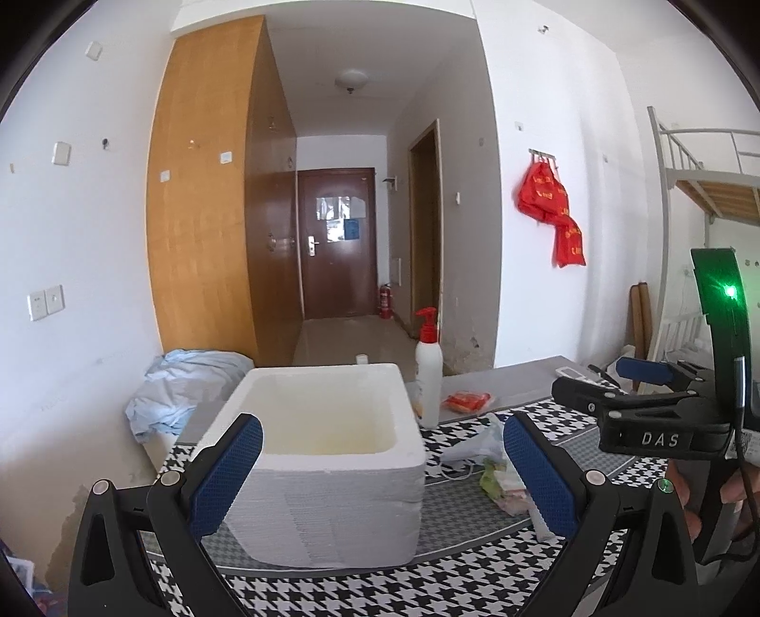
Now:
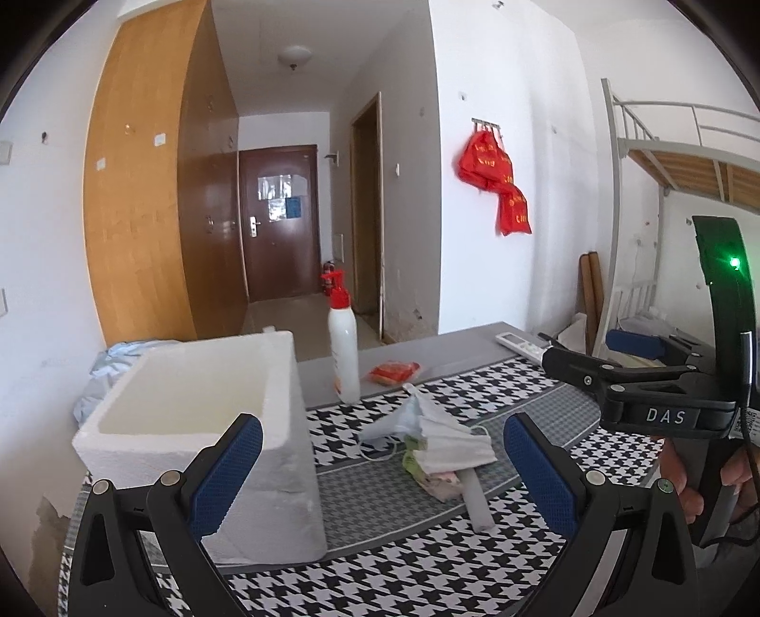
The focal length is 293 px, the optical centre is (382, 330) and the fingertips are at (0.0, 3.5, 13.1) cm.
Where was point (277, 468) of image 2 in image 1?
[411, 482]
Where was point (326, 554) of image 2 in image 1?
[413, 559]
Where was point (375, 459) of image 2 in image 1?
[454, 478]
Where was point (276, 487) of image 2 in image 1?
[402, 498]
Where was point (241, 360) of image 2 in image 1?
[347, 386]
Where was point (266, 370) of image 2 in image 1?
[381, 398]
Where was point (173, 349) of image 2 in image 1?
[279, 372]
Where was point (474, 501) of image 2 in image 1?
[538, 515]
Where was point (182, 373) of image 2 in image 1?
[285, 394]
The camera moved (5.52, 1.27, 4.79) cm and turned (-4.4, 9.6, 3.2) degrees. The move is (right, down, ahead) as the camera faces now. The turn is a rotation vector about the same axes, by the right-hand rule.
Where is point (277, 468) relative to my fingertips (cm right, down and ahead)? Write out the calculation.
In image 1: (411, 482)
Lens distortion: too large to triangulate
Depth by eye ≈ 14.7 cm
Right of the camera ≈ -6.0 cm
Down from the camera ≈ 7.9 cm
From the fingertips = (right, down, depth) − fingertips = (-6.0, 7.9, 14.7) − (0.0, 3.5, 13.1) = (-6.0, 4.4, 1.6) cm
Would the fingertips close on that exact spot? no
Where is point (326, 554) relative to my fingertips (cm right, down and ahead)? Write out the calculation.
In image 1: (413, 559)
Lens distortion: too large to triangulate
Depth by eye ≈ 21.0 cm
Right of the camera ≈ -5.2 cm
Down from the camera ≈ 20.8 cm
From the fingertips = (right, down, depth) − fingertips = (-5.2, 20.8, 21.0) − (0.0, 3.5, 13.1) = (-5.2, 17.3, 7.9) cm
Would the fingertips close on that exact spot? no
